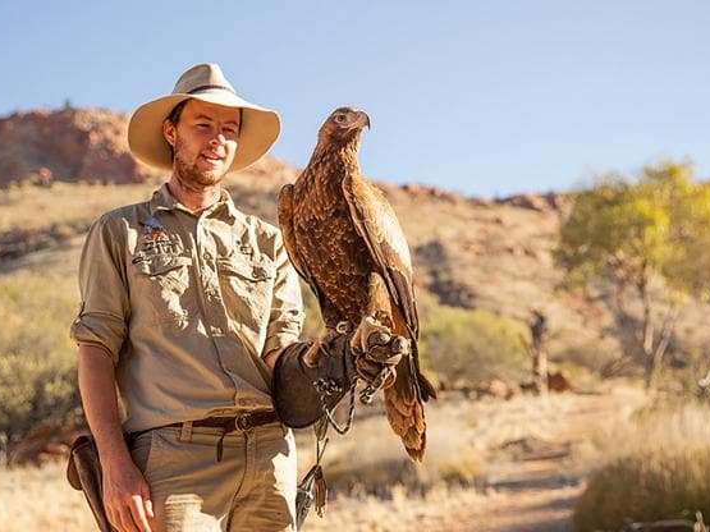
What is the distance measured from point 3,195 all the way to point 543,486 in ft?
176

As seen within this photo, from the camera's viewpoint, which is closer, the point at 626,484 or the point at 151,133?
the point at 151,133

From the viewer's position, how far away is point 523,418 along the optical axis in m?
17.3

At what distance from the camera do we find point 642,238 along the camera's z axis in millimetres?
21264

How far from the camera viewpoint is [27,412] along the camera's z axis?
1750cm

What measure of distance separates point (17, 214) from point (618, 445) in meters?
51.0

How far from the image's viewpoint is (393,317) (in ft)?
9.02

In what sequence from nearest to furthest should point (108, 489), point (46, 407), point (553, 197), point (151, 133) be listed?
point (108, 489) → point (151, 133) → point (46, 407) → point (553, 197)

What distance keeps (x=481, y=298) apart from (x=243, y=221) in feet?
131

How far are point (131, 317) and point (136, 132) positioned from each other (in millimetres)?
749

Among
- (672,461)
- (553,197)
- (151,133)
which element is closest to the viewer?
(151,133)

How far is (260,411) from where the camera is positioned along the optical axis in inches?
114

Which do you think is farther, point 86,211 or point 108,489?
point 86,211

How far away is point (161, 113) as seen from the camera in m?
3.11

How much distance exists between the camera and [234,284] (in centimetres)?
300

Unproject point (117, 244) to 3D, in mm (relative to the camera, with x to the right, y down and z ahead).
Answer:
(-786, -70, 2837)

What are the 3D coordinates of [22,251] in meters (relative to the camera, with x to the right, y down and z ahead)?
(-17.82, -0.79, 46.14)

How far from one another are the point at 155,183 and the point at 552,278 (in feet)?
102

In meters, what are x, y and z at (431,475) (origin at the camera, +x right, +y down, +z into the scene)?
(1.05, 2.87, 11.65)

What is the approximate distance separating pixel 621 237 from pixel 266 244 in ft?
64.2

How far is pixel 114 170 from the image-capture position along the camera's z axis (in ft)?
218

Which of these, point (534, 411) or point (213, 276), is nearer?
point (213, 276)

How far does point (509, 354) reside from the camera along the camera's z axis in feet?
86.9
